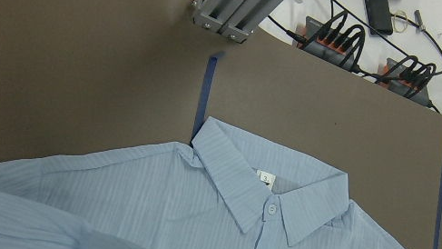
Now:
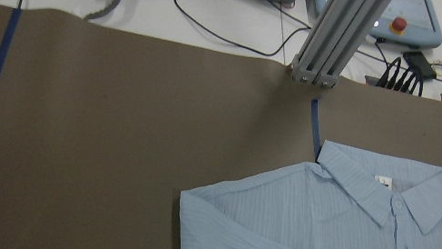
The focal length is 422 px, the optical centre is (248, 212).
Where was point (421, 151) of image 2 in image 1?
[324, 145]
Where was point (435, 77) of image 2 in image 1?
[390, 33]
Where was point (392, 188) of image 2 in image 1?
[272, 188]
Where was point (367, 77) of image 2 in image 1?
[308, 19]
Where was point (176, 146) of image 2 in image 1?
[1, 95]
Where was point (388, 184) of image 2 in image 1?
[269, 183]
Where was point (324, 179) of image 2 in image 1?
[193, 168]
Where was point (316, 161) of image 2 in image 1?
[190, 142]
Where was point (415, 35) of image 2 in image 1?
out of view
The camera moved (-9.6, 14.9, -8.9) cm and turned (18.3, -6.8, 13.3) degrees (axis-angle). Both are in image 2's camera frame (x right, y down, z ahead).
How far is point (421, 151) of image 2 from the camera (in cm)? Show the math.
Match in image 1: (324, 145)
Lens distortion: small
With the camera's turn undone = (324, 145) rotated by (-18.3, 6.8, -13.3) degrees = (374, 258)
Shift in y = 258 - 151 = 107 px
Pixels from centre = 258 - 212 = 46 px
Depth = (focal length * move down - pixels from centre * move ahead) / shift = (422 * 14.9 - 46 * (-8.9)) / 107 = (6287.8 - (-409.4)) / 107 = 6697.2 / 107 = 62.6 cm
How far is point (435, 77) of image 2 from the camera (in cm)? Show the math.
Match in image 1: (390, 33)
Lens distortion: small
With the camera's turn undone = (390, 33) rotated by (-18.3, 6.8, -13.3) degrees = (404, 141)
Shift in y = 141 - 77 = 64 px
Pixels from centre = 141 - 212 = -71 px
Depth = (focal length * move down - pixels from centre * move ahead) / shift = (422 * 14.9 - (-71) * (-8.9)) / 64 = (6287.8 - 631.9) / 64 = 5655.9 / 64 = 88.4 cm
